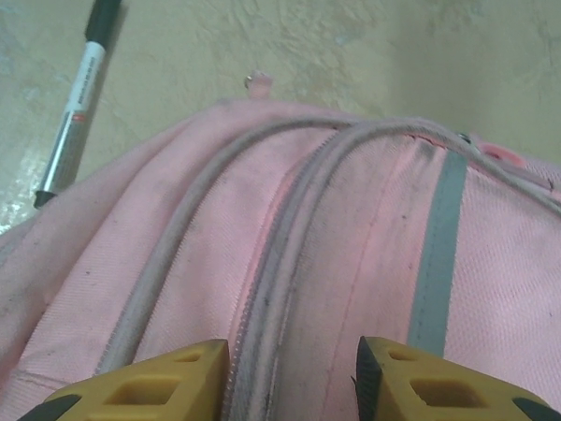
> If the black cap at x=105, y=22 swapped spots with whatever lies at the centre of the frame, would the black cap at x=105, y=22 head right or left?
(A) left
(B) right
(B)
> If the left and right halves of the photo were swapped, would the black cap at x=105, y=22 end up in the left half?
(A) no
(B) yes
(A)
